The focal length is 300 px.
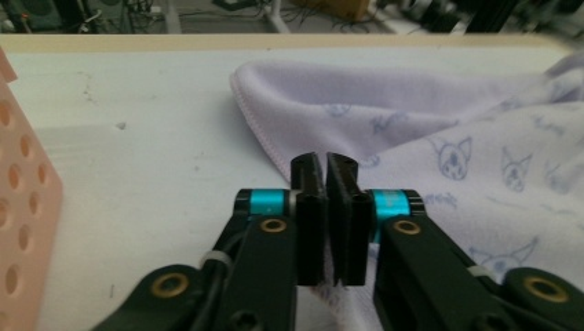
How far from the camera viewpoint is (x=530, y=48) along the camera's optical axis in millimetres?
382

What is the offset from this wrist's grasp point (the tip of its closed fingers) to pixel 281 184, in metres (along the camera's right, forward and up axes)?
(-0.016, 0.056, -0.003)

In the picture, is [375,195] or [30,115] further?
[30,115]

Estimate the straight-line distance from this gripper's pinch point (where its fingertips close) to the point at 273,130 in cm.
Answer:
7.3

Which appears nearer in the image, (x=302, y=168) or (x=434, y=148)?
(x=302, y=168)

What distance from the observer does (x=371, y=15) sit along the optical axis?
7.101 feet

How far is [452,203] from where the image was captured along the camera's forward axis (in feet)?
0.462

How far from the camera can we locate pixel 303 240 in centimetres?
8.0

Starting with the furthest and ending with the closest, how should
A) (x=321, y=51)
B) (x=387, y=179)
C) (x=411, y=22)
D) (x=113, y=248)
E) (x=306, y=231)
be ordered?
(x=411, y=22) > (x=321, y=51) > (x=387, y=179) > (x=113, y=248) > (x=306, y=231)

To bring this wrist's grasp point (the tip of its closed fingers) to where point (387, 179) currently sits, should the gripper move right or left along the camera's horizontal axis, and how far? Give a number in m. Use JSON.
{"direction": "right", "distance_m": 0.042}

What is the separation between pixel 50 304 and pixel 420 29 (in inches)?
94.47

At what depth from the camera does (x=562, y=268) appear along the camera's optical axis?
12.4cm

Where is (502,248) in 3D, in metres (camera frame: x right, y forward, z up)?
(0.089, 0.125, -0.035)

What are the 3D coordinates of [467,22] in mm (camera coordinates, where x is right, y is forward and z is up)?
(1320, 2231, 1072)

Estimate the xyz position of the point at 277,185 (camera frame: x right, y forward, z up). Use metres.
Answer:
(-0.008, 0.168, -0.011)

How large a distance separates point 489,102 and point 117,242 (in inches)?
10.71

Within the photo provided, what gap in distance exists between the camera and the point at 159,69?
0.750ft

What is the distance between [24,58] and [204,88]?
0.429 feet

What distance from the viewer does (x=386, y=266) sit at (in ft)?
0.228

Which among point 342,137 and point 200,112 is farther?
point 200,112

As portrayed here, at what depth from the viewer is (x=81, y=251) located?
127 mm

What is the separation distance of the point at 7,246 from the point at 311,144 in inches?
5.40

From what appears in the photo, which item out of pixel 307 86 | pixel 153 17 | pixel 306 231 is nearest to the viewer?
pixel 306 231

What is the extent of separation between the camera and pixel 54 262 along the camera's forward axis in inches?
4.84

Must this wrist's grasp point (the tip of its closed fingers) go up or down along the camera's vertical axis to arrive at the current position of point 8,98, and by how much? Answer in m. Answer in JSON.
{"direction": "up", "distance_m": 0.031}

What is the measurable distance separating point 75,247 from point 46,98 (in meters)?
0.117

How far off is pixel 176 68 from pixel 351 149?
0.152m
